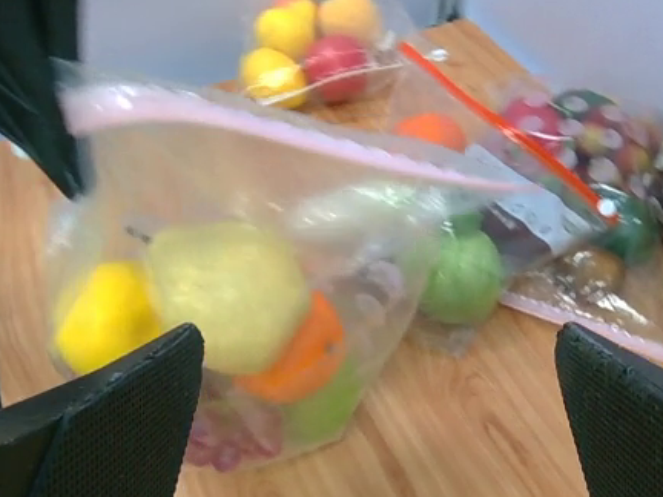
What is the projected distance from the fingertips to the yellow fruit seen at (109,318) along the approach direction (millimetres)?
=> Approx. 94 mm.
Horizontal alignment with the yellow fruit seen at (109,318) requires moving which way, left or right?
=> I'm going with left.
